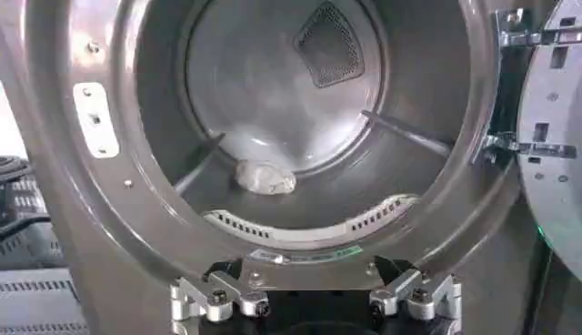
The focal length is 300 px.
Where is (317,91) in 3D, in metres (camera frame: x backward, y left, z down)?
(-0.247, -0.024, -0.063)

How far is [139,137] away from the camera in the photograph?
0.16 meters

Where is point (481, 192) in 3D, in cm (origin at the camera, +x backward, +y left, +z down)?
(-17.7, -11.5, 1.5)

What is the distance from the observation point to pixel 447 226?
18.1 centimetres

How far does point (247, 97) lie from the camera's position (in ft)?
0.80

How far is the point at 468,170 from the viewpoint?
0.569ft

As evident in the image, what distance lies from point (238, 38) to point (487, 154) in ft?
0.64

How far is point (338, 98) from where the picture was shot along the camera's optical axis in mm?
248

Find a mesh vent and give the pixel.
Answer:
(333, 42)

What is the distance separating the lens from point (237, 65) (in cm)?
23.9

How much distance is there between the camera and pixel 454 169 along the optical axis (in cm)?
17.4

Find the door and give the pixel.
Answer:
[560, 137]

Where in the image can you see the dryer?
(83, 228)

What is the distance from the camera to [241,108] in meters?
0.24
